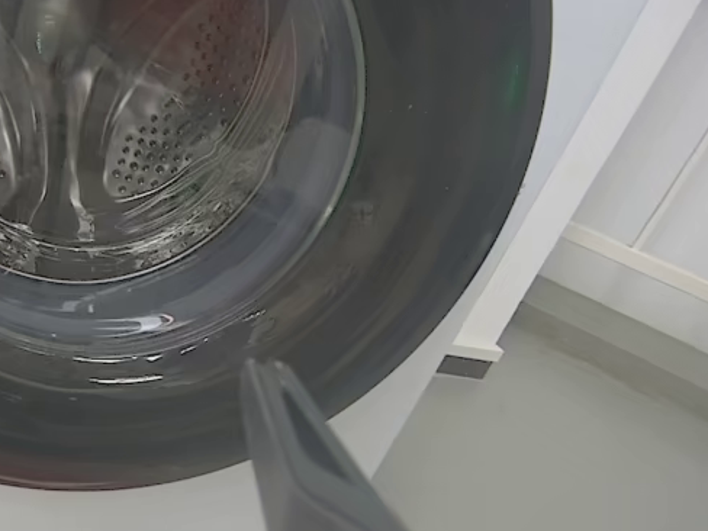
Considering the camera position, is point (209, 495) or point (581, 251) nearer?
point (209, 495)

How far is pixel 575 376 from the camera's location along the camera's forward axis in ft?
5.75

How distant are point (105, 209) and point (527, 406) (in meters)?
1.19

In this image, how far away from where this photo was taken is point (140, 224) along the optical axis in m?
0.48

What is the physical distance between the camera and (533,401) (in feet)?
5.05

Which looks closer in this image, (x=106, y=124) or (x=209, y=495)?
(x=106, y=124)

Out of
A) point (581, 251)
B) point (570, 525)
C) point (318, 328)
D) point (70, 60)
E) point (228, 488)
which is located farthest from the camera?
point (581, 251)

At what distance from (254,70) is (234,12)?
0.123 feet

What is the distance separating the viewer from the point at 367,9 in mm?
425

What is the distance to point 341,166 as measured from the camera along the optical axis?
0.47m

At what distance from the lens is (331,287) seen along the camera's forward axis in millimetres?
492

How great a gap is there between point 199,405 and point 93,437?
77 mm

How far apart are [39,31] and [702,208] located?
190.1cm

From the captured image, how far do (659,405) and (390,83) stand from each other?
1.53m

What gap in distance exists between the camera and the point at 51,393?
444mm

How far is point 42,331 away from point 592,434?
4.166 feet

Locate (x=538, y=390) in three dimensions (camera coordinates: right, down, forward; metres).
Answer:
(0.361, 0.260, 1.604)

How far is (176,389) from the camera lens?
47.6 cm

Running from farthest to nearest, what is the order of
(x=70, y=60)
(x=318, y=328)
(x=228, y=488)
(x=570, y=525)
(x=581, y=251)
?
(x=581, y=251) → (x=570, y=525) → (x=228, y=488) → (x=318, y=328) → (x=70, y=60)

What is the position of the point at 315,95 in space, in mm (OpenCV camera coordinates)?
(-25, -104, 460)

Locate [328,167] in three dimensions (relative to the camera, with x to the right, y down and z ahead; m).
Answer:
(-0.018, -0.062, 0.477)

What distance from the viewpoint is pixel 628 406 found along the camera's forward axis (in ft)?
5.57

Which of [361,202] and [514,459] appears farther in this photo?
[514,459]
